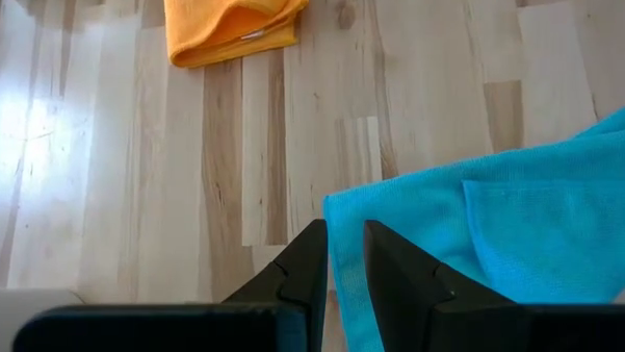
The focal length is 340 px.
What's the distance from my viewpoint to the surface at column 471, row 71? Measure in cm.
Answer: 30.1 centimetres, roughly.
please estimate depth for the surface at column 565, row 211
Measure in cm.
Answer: About 24.5 centimetres.
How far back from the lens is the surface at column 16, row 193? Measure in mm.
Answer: Roughly 386 millimetres from the viewpoint.
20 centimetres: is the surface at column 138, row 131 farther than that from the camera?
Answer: yes
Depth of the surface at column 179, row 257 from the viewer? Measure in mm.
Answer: Approximately 328 millimetres.
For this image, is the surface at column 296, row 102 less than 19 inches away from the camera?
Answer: yes
